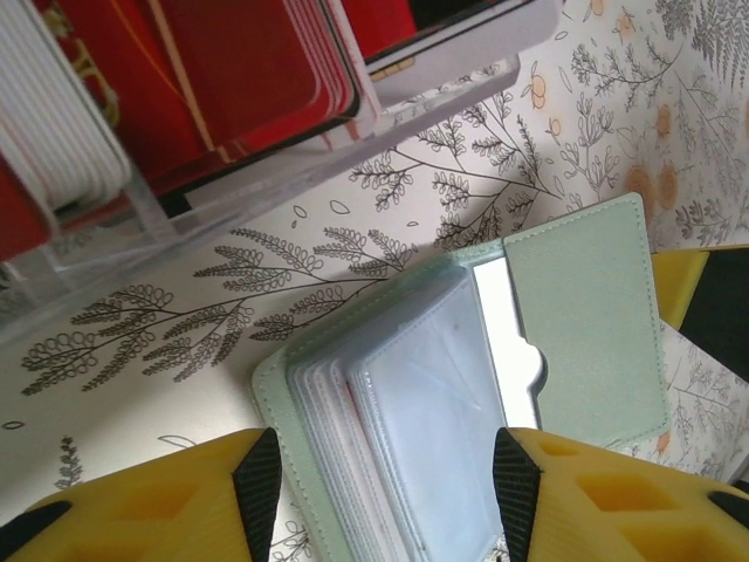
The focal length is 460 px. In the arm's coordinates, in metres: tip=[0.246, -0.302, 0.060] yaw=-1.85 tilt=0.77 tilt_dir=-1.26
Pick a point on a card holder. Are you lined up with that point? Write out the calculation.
Card holder: at (468, 386)
Where the gripper would land, going straight down: (302, 406)
Gap right in the image: about 0.054 m
Gap up in the image: about -0.002 m
Image right, in the arm's axes = (cos(yaw), sin(yaw)) = (cos(-1.85), sin(-1.85)) = (-0.276, -0.961)
Image up, in the arm's axes = (-sin(yaw), cos(yaw)) = (0.961, -0.276)
Move = gap right * image right + gap up * image up = 0.054 * (-0.276, -0.961) + (-0.002) * (0.961, -0.276) = (-0.017, -0.051) m
Goal = tip + move = (0.246, -0.302) + (-0.017, -0.051) = (0.229, -0.353) m
Distance to move = sqrt((-0.017)^2 + (-0.051)^2) = 0.054 m
Lined up (within 0.02 m)? 0.054 >= 0.02, so no
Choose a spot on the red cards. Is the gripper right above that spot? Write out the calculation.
Red cards: at (258, 70)
Where the gripper would land, going straight down: (302, 406)
Gap right in the image: about -0.032 m
Gap up in the image: about 0.064 m
Image right, in the arm's axes = (cos(yaw), sin(yaw)) = (cos(-1.85), sin(-1.85)) = (-0.276, -0.961)
Image up, in the arm's axes = (-sin(yaw), cos(yaw)) = (0.961, -0.276)
Move = gap right * image right + gap up * image up = -0.032 * (-0.276, -0.961) + 0.064 * (0.961, -0.276) = (0.070, 0.013) m
Goal = tip + move = (0.246, -0.302) + (0.070, 0.013) = (0.316, -0.289) m
Distance to move = sqrt(0.070^2 + 0.013^2) = 0.071 m
Lined up (within 0.02 m)? 0.071 >= 0.02, so no
